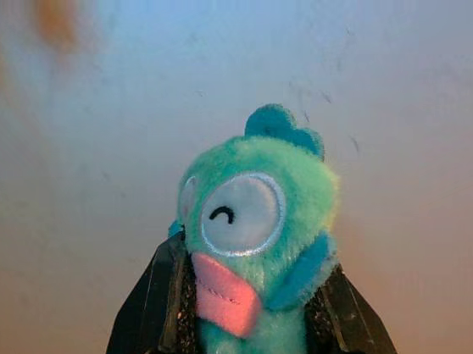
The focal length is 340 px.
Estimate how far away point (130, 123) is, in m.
0.205
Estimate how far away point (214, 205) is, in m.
0.086
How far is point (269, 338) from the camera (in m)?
0.071
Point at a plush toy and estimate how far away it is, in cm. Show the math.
Location: (257, 199)
Endpoints: (191, 255), (334, 255)
Size in the image = 334 - 191 = 143 px
Physical size ≈ 3.2 cm
Depth = focal length · physical size / size in the image = 340 · 3.2 / 143 = 7.6 cm
